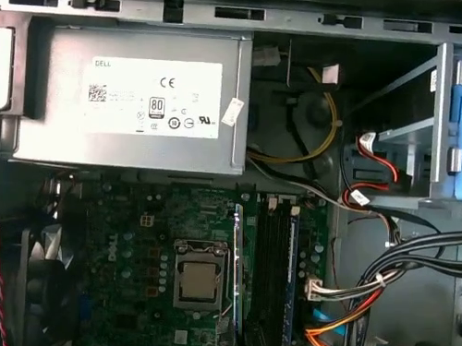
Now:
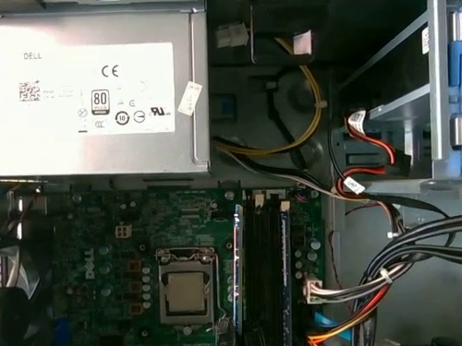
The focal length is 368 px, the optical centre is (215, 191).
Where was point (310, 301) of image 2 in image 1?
[310, 298]
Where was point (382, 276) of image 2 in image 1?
[377, 280]
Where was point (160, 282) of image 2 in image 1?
[176, 270]
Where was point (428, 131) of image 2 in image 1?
[429, 156]
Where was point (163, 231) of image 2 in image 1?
[182, 223]
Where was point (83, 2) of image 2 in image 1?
[152, 23]
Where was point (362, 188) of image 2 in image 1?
[367, 201]
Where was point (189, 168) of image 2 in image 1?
[227, 170]
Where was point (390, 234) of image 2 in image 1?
[387, 244]
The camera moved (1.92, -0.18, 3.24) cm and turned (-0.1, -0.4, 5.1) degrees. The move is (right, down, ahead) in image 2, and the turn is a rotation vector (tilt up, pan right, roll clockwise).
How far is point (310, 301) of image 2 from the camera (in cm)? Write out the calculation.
Match in image 1: (310, 298)
Lens distortion: small
Corrected for the turn = (310, 298) rotated by (0.1, 0.4, -5.1) degrees = (322, 289)
Shift in x = 322 - 310 = 12 px
Pixels from centre = 322 - 215 = 107 px
Depth = (focal length * move right - pixels from centre * move ahead) / shift = (368 * 1.92 - 107 * 3.24) / 12 = (706.56 - 346.68) / 12 = 359.88 / 12 = 30.0 cm
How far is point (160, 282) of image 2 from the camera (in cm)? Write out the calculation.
Match in image 1: (176, 270)
Lens distortion: small
Corrected for the turn = (176, 270) rotated by (0.1, 0.4, -5.1) degrees = (186, 272)
Shift in x = 186 - 160 = 26 px
Pixels from centre = 186 - 215 = -29 px
Depth = (focal length * move right - pixels from centre * move ahead) / shift = (368 * 1.92 - (-29) * 3.24) / 26 = (706.56 - (-93.96)) / 26 = 800.52 / 26 = 30.8 cm
